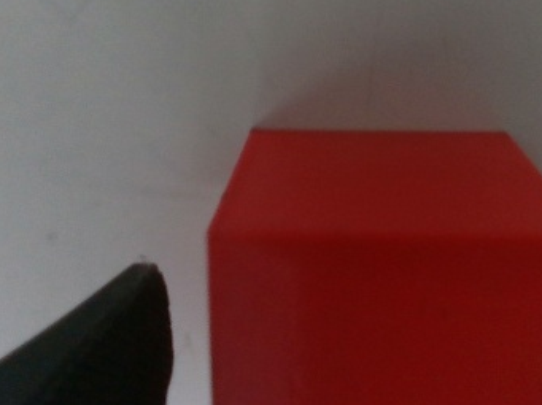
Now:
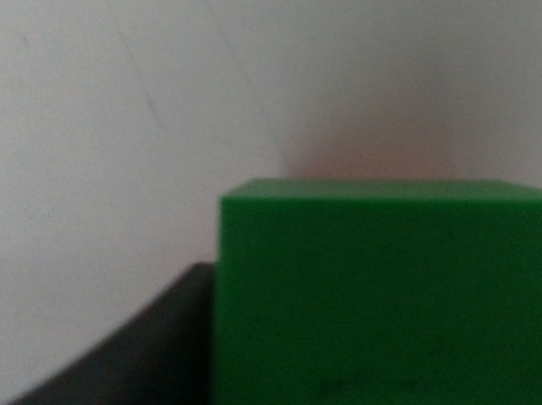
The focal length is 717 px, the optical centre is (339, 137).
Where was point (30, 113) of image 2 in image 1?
out of view
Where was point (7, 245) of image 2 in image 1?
out of view
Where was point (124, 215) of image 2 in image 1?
out of view
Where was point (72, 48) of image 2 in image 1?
out of view
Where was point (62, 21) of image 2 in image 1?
out of view
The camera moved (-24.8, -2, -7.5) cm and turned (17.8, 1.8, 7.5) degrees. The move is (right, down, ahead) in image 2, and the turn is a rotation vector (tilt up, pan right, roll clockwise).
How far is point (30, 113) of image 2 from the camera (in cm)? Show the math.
Match in image 1: out of view, so can't triangulate
Depth ≈ 17.8 cm
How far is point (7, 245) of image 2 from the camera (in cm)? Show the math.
Match in image 1: out of view, so can't triangulate
Depth ≈ 17.6 cm
